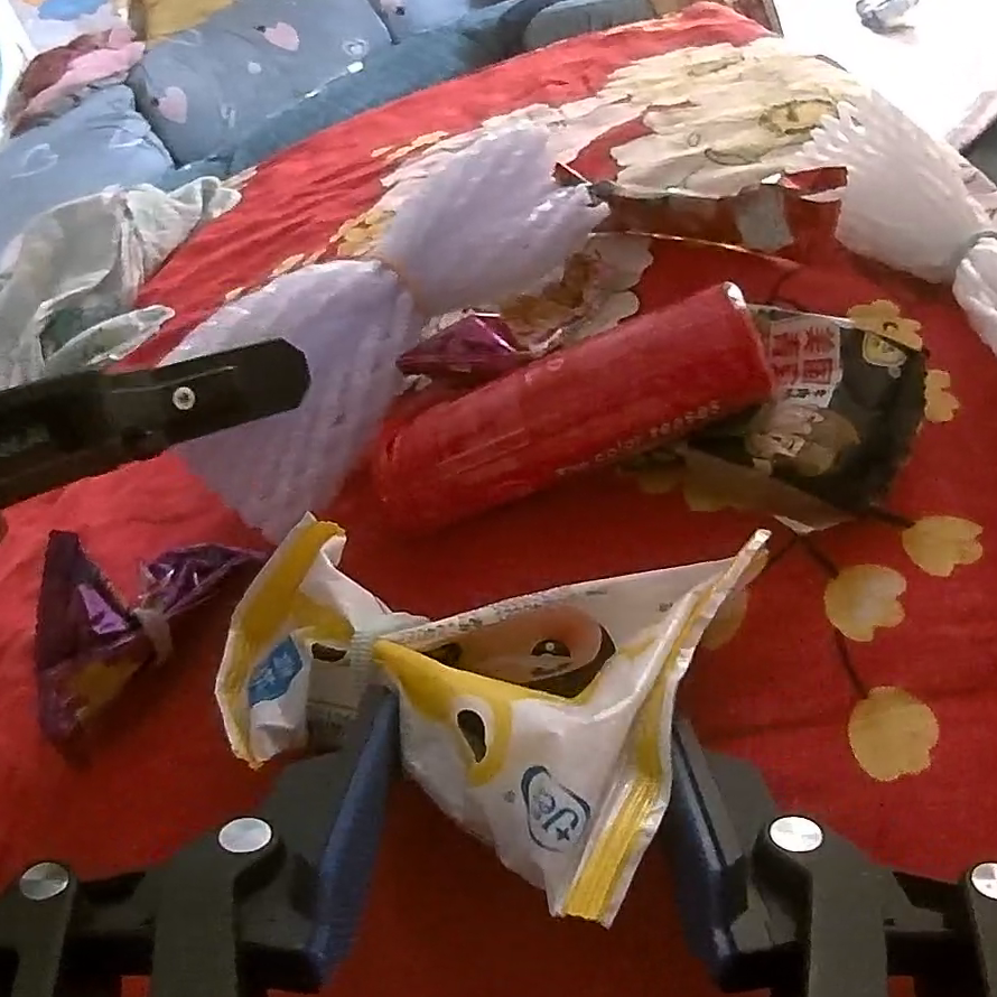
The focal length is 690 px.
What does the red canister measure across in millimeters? 28 millimetres
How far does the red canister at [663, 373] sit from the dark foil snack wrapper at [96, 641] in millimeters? 172 millimetres
